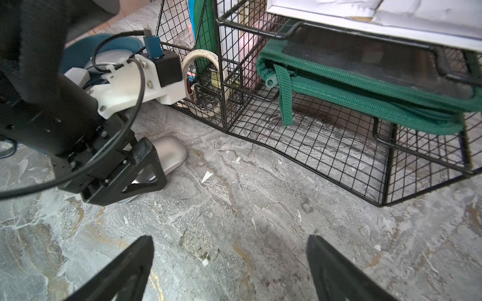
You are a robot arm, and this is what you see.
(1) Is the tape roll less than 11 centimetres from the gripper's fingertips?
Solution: nope
